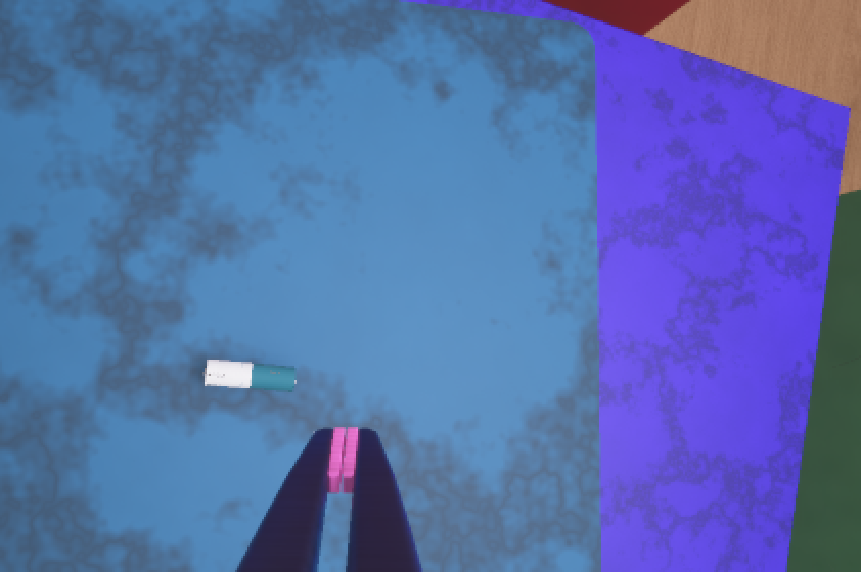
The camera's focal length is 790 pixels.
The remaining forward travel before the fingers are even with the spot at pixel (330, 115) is 34.7 cm.
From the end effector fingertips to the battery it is 29.0 cm.
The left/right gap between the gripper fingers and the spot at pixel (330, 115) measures 3.0 cm left.
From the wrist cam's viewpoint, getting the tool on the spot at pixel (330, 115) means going up.
